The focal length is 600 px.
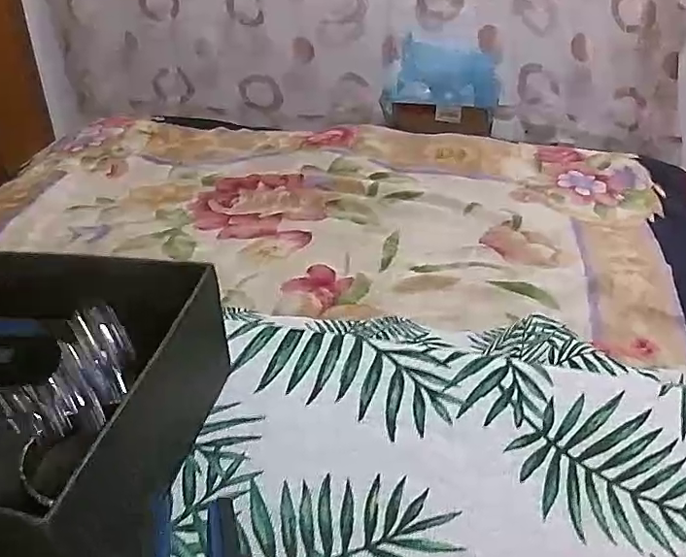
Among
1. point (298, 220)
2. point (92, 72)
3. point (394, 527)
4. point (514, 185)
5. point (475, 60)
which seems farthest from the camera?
point (92, 72)

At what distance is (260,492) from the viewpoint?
0.686 ft

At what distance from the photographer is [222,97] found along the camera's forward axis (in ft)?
6.824

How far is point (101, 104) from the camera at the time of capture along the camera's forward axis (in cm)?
217.3

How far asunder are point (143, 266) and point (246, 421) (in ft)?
0.253

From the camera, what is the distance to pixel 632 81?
1732 mm

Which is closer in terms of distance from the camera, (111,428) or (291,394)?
(111,428)

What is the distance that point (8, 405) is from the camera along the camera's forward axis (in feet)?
0.596

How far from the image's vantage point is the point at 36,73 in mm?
2083

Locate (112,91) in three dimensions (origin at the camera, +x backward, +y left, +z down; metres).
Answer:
(-2.133, 0.849, -0.754)

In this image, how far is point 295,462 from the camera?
22.2 centimetres

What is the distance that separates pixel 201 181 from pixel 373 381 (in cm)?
100.5

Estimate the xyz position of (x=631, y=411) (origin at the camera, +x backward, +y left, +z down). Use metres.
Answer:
(-0.243, -0.133, 0.053)

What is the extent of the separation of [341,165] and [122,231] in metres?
0.464

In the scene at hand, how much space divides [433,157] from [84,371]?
1.120 meters

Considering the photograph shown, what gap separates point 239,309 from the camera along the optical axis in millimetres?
783

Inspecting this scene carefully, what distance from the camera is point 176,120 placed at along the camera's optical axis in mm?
1441

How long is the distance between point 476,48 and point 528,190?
92.3 cm

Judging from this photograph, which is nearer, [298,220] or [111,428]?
[111,428]

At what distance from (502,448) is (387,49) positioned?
6.154 ft

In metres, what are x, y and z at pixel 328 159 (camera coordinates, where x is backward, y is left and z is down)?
(-1.245, 0.022, -0.249)

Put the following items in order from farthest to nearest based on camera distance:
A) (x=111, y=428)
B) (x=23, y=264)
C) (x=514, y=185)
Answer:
(x=514, y=185) > (x=23, y=264) > (x=111, y=428)

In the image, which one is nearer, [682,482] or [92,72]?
[682,482]
